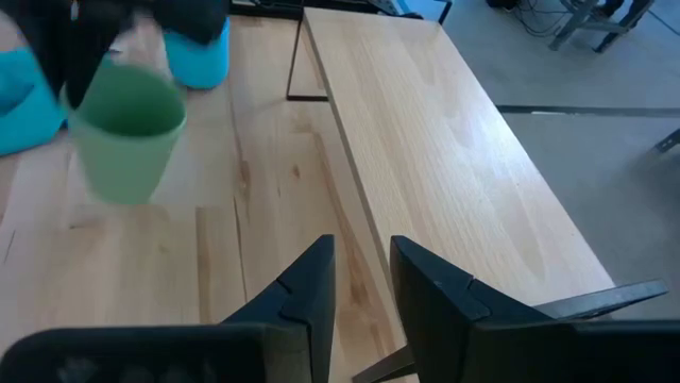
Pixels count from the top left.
**Now determine: the point at (510,56) or the point at (41,266), which is farther from the camera?**
The point at (510,56).

**Need the camera-distance difference: the point at (668,102) minus the bare board at (446,138).**
255 cm.

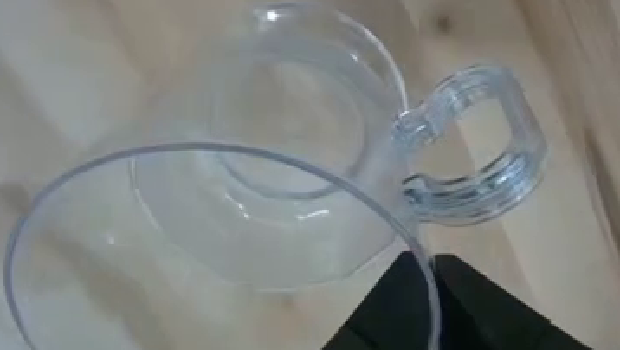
**Now determine: the point at (56,92) or the point at (364,9), which is farther from the camera?**
The point at (56,92).

**Need the camera-distance difference: the point at (51,85) minus the point at (541,331).**
14 cm.

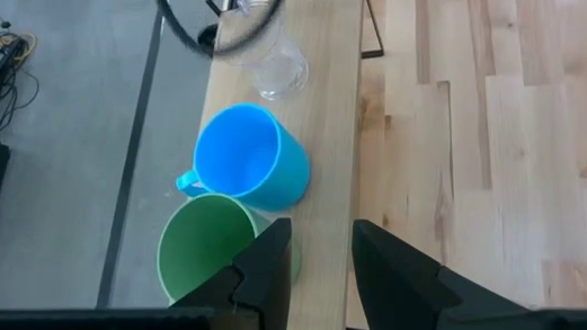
**Now determine: the point at (16,283) or the green tumbler at (207,259), which is farther from the camera?**
The point at (16,283).

**Need the camera-distance difference: the point at (36,285) minus the point at (554,5).**
134 cm.

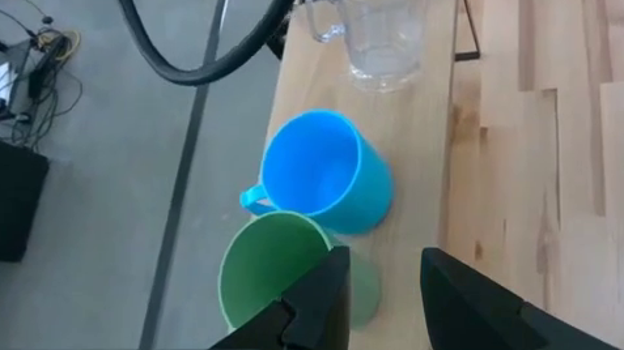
**Now determine: the green tumbler at (275,265) or the blue mug at (323,186), which is farther from the camera?**
The blue mug.

